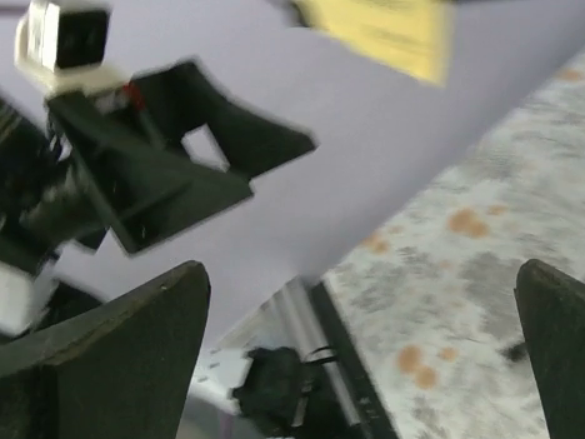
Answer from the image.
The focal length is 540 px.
**Question:** Check whether point x=238, y=18 lies at a greater depth than point x=424, y=417. Write 1 for yes and 0 for no.
**Answer:** 1

**Question:** Order point x=253, y=433 and point x=38, y=215 by distance to the camera: which is closest?
**Answer:** point x=38, y=215

**Question:** Does the camera see point x=338, y=303 from a shorter distance than point x=69, y=30? Write 1 for yes and 0 for no.
**Answer:** 0

**Question:** i need the depth for point x=385, y=228
In centimeters, please. Number only.
**Answer:** 87.9

**Question:** How far is it from point x=238, y=18 over to point x=424, y=417 in centimeters? Number only.
**Answer:** 56.3

